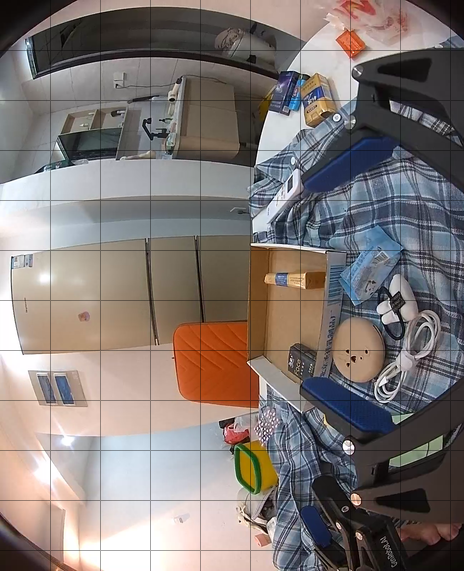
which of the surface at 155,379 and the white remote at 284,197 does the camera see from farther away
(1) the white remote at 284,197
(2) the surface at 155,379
(2) the surface at 155,379

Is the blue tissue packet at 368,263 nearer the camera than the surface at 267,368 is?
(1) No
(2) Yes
(2) Yes

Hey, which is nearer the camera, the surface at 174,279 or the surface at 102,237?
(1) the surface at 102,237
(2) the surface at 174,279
(2) the surface at 174,279

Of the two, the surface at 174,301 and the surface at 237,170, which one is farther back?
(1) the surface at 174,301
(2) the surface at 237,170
(2) the surface at 237,170

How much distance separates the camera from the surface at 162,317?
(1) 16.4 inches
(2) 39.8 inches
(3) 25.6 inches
(2) 39.8 inches

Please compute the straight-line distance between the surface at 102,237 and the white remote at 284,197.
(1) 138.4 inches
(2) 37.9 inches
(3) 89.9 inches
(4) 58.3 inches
(4) 58.3 inches

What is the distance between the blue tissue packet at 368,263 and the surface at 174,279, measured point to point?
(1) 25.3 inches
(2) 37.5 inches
(2) 37.5 inches

